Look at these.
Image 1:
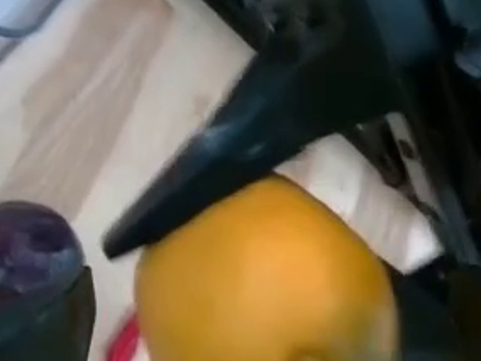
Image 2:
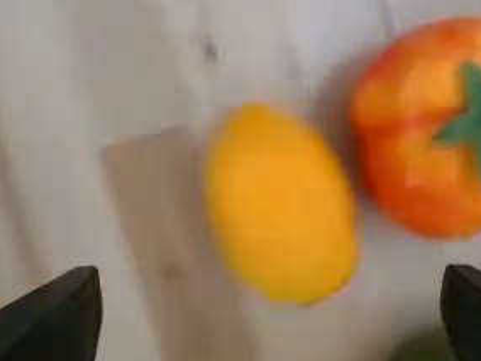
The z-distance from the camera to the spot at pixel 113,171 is 224 millimeters.
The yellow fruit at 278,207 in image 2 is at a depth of 187 millimeters.
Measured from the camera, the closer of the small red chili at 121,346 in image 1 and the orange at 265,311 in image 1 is the orange.
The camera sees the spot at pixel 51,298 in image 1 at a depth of 87 millimeters.
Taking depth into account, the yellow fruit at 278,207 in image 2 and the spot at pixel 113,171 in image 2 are 75 millimeters apart.
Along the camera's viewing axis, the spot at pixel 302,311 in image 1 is 104 millimeters out.
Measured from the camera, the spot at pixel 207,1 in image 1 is 474 millimeters away.
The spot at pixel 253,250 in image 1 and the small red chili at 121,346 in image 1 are 240 millimeters apart.
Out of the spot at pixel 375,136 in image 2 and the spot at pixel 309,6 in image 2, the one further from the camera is the spot at pixel 309,6 in image 2.
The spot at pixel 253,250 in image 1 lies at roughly 110 millimeters from the camera.
